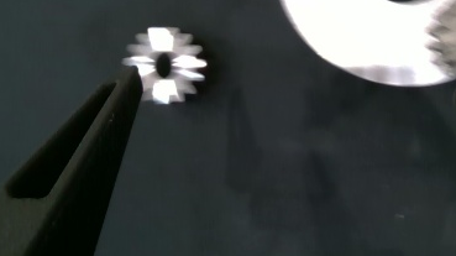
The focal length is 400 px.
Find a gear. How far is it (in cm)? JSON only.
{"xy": [164, 42], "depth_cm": 21.7}
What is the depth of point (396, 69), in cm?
22.0
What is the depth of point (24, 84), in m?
0.26
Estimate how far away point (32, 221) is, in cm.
6.9
